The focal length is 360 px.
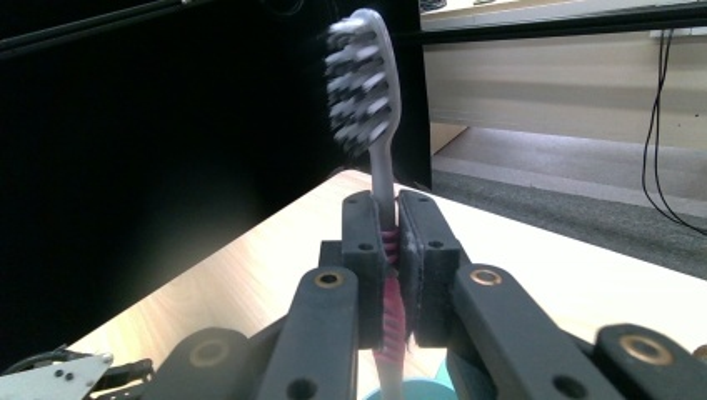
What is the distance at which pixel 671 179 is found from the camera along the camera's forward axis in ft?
4.243

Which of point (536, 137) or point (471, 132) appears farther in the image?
point (471, 132)

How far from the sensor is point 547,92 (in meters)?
1.297

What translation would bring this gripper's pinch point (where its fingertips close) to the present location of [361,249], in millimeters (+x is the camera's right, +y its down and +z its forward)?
(-7, 4, -33)

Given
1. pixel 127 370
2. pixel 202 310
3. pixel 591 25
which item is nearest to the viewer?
pixel 127 370

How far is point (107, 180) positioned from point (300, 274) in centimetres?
72.8

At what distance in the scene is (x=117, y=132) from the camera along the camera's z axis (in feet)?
2.980

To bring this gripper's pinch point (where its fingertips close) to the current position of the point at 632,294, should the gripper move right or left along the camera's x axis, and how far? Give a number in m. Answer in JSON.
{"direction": "right", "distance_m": 0.249}

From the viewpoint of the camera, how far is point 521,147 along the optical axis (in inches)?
70.19

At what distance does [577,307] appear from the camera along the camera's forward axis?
1.102 ft

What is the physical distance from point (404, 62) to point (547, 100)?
549mm

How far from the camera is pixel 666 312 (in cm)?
31.0

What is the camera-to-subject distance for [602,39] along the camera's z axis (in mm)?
1098

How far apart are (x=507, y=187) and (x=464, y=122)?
344 mm

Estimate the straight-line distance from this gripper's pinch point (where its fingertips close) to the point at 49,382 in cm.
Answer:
29.1

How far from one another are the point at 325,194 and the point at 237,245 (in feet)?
0.561

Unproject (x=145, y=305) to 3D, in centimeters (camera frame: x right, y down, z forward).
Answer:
(-29.2, 15.0, 50.9)

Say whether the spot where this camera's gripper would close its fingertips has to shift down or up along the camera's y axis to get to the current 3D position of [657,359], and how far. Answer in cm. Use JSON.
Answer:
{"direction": "down", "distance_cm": 1.6}

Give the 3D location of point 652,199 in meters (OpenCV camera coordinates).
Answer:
(1.050, -0.001, 1.258)

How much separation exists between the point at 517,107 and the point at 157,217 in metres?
1.317

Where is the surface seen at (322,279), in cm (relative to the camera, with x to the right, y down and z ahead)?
(-0.6, 1.5, 7.0)

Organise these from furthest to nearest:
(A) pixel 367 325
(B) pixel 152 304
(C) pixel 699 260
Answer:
(C) pixel 699 260, (B) pixel 152 304, (A) pixel 367 325

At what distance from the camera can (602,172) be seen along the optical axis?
1450mm

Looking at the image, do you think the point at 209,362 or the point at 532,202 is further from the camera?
the point at 532,202

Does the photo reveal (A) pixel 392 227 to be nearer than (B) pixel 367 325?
No

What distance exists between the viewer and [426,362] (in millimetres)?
330

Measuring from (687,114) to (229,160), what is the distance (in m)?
1.360
